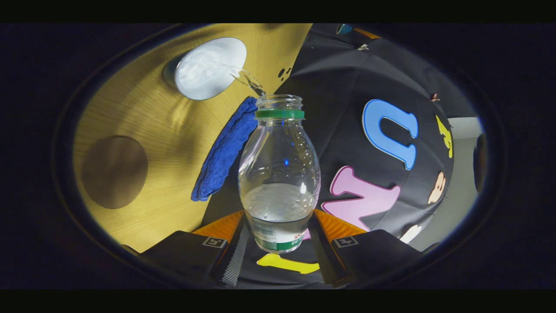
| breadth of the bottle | 5.8cm |
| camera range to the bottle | 8.6cm |
